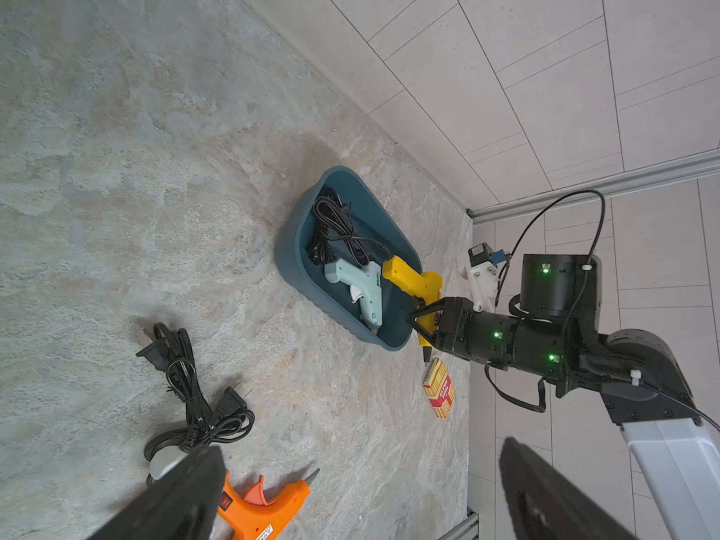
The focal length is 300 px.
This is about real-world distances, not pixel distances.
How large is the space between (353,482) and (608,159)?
0.742 metres

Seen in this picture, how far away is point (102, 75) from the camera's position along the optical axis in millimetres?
270

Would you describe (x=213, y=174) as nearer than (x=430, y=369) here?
Yes

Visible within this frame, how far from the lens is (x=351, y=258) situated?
456 mm

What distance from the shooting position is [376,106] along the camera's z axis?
536 mm

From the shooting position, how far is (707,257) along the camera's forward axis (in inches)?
22.60

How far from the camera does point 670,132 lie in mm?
540

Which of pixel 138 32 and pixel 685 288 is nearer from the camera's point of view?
pixel 138 32

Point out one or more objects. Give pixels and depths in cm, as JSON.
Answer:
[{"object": "mint gun", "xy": [361, 285], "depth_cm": 44.8}, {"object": "box", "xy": [292, 254], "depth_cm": 34.6}, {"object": "yellow gun", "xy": [411, 280], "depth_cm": 45.3}]

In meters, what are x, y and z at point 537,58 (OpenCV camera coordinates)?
(0.253, -0.279, 0.438)

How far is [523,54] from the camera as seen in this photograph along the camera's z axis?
1.427 feet

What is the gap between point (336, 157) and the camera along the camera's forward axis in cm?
47.1

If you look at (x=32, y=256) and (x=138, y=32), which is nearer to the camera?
(x=32, y=256)

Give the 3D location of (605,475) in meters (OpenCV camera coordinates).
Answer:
(0.503, 0.393, 0.589)

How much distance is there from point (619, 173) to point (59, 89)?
89.5 centimetres

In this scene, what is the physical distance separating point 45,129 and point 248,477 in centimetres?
34.8

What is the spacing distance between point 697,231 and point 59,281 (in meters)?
0.970

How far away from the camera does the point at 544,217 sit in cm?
78.6
